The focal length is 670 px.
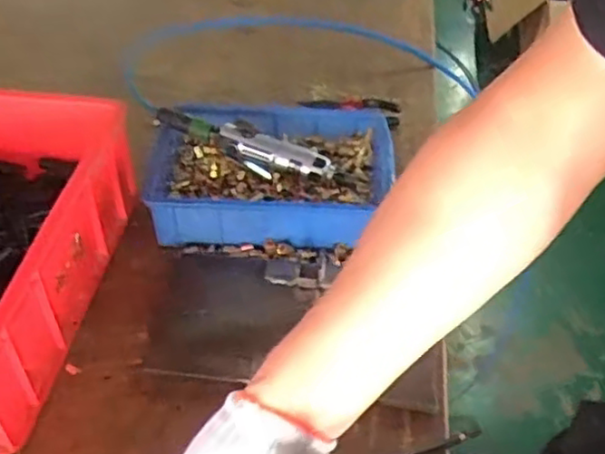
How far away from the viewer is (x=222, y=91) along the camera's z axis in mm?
1210

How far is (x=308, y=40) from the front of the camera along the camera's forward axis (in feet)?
3.97

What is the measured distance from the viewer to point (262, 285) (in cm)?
77.4

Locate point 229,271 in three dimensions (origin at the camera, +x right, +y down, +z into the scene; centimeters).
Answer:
(-8.6, 5.3, 79.0)

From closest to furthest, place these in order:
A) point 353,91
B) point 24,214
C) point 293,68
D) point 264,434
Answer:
point 264,434
point 24,214
point 353,91
point 293,68

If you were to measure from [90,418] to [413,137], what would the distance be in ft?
2.04

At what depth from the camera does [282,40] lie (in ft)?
3.88

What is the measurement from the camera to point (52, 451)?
0.63 meters

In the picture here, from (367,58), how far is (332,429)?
3.247 ft

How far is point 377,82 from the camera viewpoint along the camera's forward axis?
1112mm

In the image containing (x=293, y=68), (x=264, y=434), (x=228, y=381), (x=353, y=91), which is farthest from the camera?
(x=293, y=68)

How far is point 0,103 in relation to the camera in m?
0.82

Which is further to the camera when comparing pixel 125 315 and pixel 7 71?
pixel 7 71

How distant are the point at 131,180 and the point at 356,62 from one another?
1.879 feet

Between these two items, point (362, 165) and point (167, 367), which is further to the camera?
point (362, 165)

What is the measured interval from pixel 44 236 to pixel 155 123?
287mm

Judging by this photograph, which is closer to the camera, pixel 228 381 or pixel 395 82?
pixel 228 381

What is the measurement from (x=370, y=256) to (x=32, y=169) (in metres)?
0.62

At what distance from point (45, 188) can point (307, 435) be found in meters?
0.57

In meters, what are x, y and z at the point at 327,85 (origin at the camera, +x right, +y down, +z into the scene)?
(0.041, -0.233, 1.115)

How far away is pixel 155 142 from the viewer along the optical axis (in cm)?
89.6

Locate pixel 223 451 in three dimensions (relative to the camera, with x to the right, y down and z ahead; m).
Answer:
(-0.048, 0.138, 0.403)

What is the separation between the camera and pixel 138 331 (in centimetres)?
72.5
